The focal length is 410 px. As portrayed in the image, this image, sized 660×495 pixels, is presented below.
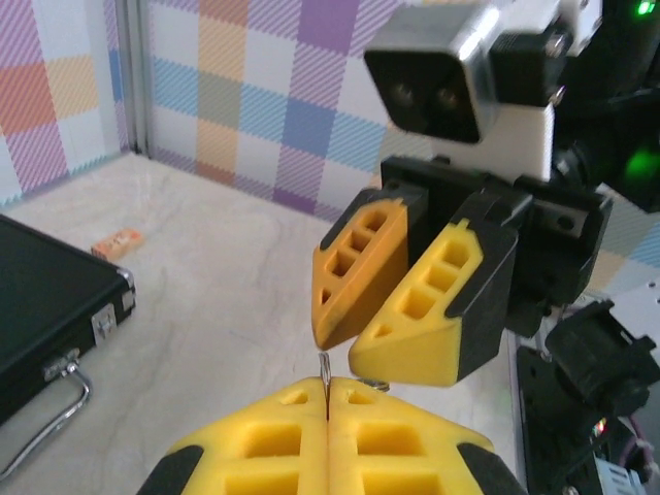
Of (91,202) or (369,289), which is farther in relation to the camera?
(91,202)

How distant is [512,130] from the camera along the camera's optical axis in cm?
15.2

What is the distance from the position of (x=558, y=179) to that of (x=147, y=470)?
36.6 cm

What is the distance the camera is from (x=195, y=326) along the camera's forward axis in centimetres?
46.4

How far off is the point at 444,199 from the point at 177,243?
48.0 cm

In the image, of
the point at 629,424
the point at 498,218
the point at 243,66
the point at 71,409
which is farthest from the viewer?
the point at 243,66

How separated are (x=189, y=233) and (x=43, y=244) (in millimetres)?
199

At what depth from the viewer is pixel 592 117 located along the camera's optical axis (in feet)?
0.641

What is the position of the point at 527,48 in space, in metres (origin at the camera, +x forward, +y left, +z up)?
(0.119, -0.061, 0.060)

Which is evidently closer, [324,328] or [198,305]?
[324,328]

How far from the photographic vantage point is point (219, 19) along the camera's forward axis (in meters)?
0.664

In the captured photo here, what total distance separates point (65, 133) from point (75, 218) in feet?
0.596

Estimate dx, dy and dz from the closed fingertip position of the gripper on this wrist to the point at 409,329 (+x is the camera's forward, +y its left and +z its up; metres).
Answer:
(0.039, -0.027, 0.009)

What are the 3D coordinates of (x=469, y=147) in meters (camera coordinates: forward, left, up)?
(0.173, -0.062, 0.043)

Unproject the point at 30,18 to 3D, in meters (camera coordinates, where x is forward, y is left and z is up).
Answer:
(0.547, 0.400, 0.315)

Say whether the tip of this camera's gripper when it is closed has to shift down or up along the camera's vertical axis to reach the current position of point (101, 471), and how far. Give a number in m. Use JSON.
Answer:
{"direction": "down", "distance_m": 0.147}

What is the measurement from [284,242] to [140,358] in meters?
0.275

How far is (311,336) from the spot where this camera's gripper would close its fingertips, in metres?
0.401

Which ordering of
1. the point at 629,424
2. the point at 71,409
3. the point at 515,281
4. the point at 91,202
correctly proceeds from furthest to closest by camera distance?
the point at 91,202 > the point at 629,424 > the point at 71,409 > the point at 515,281

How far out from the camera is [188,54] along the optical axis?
2.338 feet

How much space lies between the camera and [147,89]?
76.0 centimetres

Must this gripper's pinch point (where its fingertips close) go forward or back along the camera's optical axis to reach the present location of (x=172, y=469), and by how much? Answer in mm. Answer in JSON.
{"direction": "back", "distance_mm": 35}

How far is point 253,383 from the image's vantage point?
42.0 cm

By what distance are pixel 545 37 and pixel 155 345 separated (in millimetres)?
433

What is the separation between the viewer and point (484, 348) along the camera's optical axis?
0.495 feet

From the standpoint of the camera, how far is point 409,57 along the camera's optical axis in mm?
132

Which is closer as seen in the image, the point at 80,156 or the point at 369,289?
the point at 369,289
